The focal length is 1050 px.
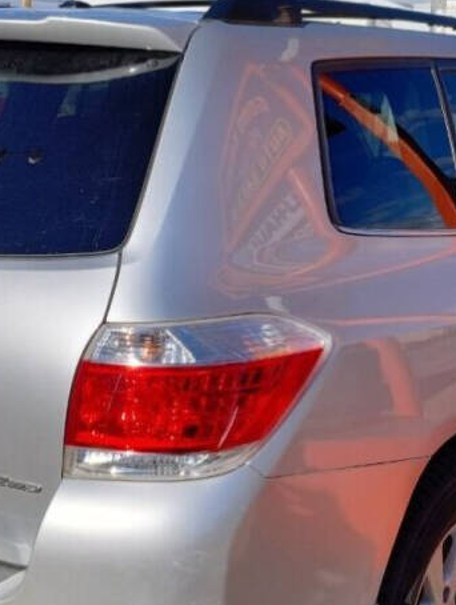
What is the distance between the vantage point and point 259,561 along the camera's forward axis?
1974mm

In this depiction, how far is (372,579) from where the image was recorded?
2223 millimetres

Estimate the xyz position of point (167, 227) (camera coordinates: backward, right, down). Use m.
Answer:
(-1.98, -0.11, -0.14)

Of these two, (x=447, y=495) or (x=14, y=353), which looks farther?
(x=447, y=495)

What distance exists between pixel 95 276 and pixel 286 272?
377 mm

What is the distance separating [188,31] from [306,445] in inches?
34.5

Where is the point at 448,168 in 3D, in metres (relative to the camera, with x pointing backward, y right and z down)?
(-2.75, 0.58, -0.35)

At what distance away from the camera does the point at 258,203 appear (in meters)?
2.10

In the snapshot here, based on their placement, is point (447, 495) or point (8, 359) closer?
point (8, 359)

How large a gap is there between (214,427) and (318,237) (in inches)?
19.1

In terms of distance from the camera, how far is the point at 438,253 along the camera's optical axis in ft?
8.28

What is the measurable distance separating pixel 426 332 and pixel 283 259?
0.43m

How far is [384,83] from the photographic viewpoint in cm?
259

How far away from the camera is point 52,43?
2251 millimetres

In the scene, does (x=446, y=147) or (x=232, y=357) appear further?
(x=446, y=147)

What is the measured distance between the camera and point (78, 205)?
6.85ft

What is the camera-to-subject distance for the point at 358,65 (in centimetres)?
250

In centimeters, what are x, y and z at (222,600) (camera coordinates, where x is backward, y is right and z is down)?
(-194, -1, 54)

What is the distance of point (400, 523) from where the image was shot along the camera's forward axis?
2.30 m

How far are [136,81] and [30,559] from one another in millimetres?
958

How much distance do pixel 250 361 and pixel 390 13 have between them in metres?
1.21
